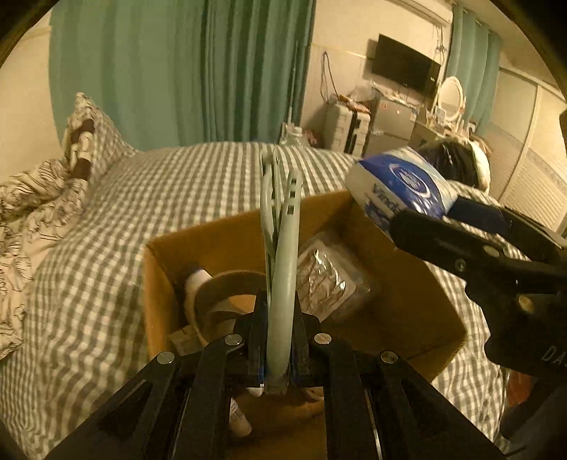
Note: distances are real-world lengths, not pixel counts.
point 272,109 to point 145,348 straight line = 209 centimetres.
camera-to-point 181,184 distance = 36 centimetres.
grey-checked bed (x, y) = 106,269
